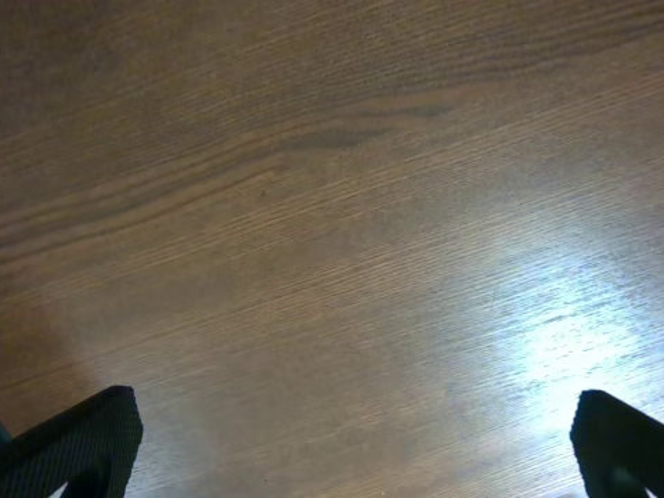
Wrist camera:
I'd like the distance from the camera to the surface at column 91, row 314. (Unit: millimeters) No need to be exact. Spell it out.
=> two hundred ninety-three millimetres
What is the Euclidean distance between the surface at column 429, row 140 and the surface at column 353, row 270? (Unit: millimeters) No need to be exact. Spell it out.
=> ninety-two millimetres
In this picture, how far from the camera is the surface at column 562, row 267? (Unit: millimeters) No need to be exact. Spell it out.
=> two hundred eighty-three millimetres
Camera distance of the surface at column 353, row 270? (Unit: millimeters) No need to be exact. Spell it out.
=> two hundred eighty-four millimetres
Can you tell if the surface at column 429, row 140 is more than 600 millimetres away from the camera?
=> no
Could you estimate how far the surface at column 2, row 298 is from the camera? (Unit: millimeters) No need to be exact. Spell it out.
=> two hundred ninety millimetres
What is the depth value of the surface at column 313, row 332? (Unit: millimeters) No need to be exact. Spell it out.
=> two hundred ninety-five millimetres
